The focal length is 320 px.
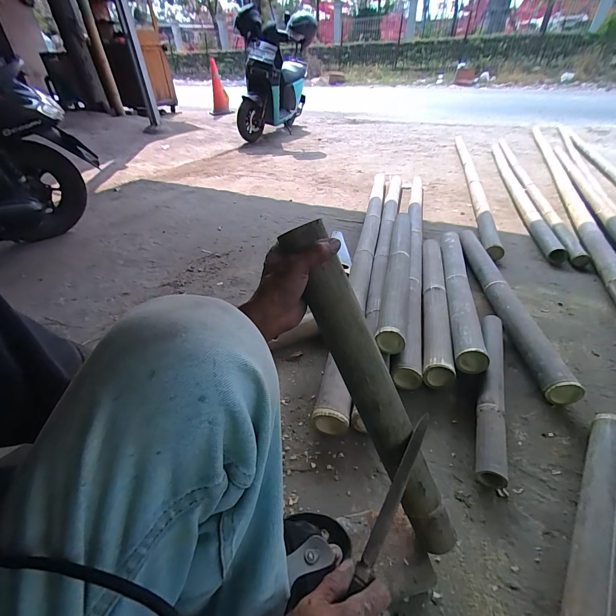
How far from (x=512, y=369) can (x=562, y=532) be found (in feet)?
1.41

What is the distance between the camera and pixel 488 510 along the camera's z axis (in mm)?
636

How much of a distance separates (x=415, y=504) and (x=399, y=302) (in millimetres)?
600

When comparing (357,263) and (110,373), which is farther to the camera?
(357,263)

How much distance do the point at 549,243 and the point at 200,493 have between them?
6.266 feet

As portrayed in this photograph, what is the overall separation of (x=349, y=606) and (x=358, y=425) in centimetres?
46.2

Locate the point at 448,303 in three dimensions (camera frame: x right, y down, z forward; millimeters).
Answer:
(489, -16, 1115)

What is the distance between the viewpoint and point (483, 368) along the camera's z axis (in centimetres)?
87.2

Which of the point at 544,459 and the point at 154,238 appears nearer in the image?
the point at 544,459

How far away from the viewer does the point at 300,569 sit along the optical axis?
46.8 centimetres

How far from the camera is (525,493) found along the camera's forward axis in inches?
26.21

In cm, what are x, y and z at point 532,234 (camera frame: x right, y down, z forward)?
(119.2, -39.1, 169.8)

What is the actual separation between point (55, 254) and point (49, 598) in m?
1.79

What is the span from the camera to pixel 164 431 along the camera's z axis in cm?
16.5

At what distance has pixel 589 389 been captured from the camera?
34.42 inches

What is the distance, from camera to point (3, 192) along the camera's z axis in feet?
4.76

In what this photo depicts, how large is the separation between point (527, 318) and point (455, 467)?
59.4 cm

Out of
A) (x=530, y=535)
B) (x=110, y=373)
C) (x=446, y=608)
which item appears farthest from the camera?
(x=530, y=535)

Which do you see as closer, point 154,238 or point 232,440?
point 232,440

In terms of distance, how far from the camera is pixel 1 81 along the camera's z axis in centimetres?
131.6

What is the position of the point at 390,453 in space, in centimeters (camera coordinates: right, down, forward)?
(12.6, 22.3, 48.9)

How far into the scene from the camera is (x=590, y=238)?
66.01 inches

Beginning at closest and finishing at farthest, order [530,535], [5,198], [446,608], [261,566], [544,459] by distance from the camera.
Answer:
[261,566] < [446,608] < [530,535] < [544,459] < [5,198]
